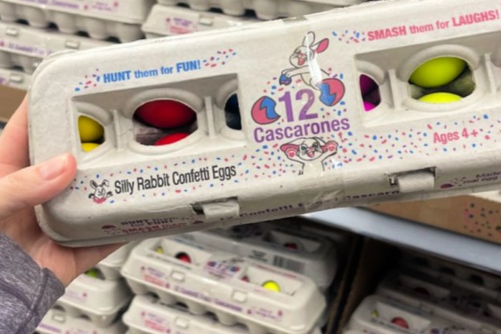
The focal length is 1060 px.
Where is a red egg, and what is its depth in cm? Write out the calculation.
Position in the image: (165, 114)
Endpoints: (135, 112), (195, 115)
Span in the image = √((195 − 135)² + (115 − 112)²) = 60 px
True span ≈ 3.6 cm
Distance from the camera = focal length × true span ÷ span in the image = 1060 × 3.6 ÷ 60 = 63.6 cm
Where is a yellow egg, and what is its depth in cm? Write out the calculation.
Position in the image: (437, 72)
Endpoints: (409, 81), (466, 63)
Span in the image = √((466 − 409)² + (81 − 63)²) = 60 px
True span ≈ 3.5 cm
Distance from the camera = focal length × true span ÷ span in the image = 1060 × 3.5 ÷ 60 = 61.8 cm
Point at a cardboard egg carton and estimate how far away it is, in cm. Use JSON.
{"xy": [316, 114], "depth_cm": 60.3}
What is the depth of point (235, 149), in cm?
61.1
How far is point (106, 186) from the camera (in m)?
0.612
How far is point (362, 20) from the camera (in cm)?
60.6
